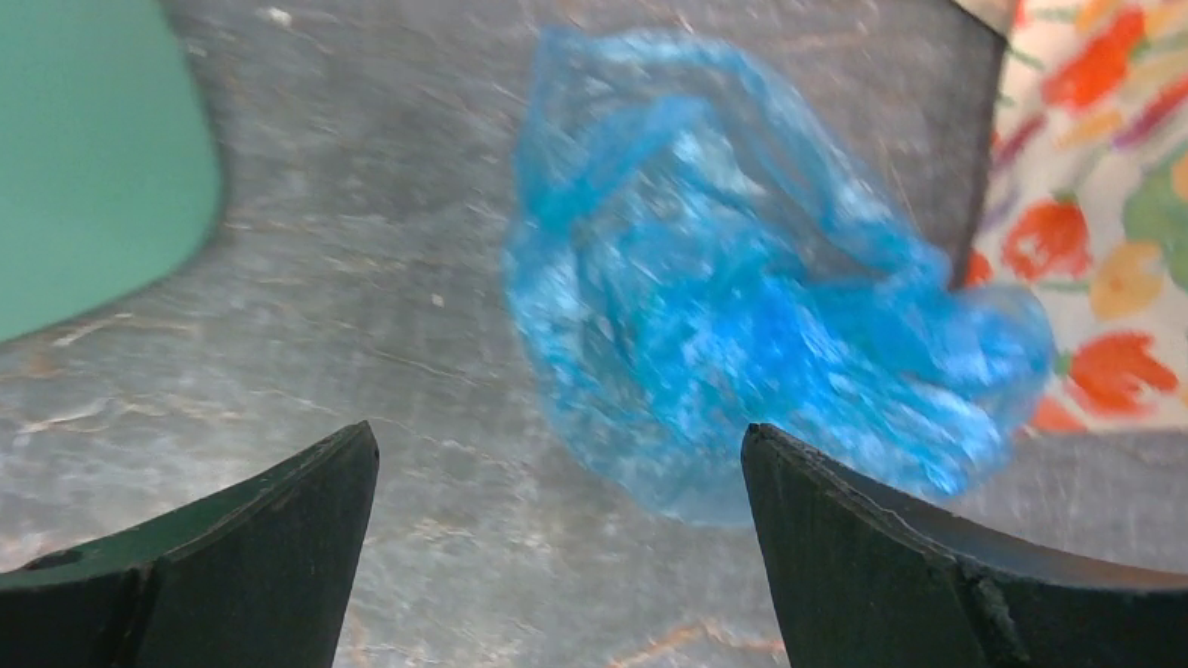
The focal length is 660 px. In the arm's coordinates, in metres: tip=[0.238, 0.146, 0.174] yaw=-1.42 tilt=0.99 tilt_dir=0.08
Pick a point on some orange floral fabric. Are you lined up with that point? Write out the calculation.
Orange floral fabric: pixel (1095, 215)
Where the gripper would land if lowered vertically: (522, 434)
Error right in the picture: about 0.213 m
Error up in the picture: about 0.084 m
Picture right, in the arm's axes = (cos(yaw), sin(yaw)) = (cos(-1.42), sin(-1.42)) = (0.150, -0.989)
Picture up, in the arm's axes = (-sin(yaw), cos(yaw)) = (0.989, 0.150)
Move = error right * picture right + error up * picture up = 0.213 * (0.150, -0.989) + 0.084 * (0.989, 0.150) = (0.115, -0.198) m
New position = tip + move = (0.238, 0.146) + (0.115, -0.198) = (0.353, -0.052) m
Distance to move = sqrt(0.115^2 + (-0.198)^2) = 0.229 m
Lined up (within 0.02 m)? 0.229 >= 0.02, so no
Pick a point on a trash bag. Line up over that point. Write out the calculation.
Trash bag: pixel (730, 301)
Where the gripper would land if lowered vertically: (522, 434)
Error right in the picture: about 0.085 m
Error up in the picture: about 0.057 m
Picture right, in the arm's axes = (cos(yaw), sin(yaw)) = (cos(-1.42), sin(-1.42)) = (0.150, -0.989)
Picture up, in the arm's axes = (-sin(yaw), cos(yaw)) = (0.989, 0.150)
Move = error right * picture right + error up * picture up = 0.085 * (0.150, -0.989) + 0.057 * (0.989, 0.150) = (0.069, -0.076) m
New position = tip + move = (0.238, 0.146) + (0.069, -0.076) = (0.307, 0.070) m
Distance to move = sqrt(0.069^2 + (-0.076)^2) = 0.103 m
Lined up to begin with (within 0.02 m)? 0.103 >= 0.02, so no
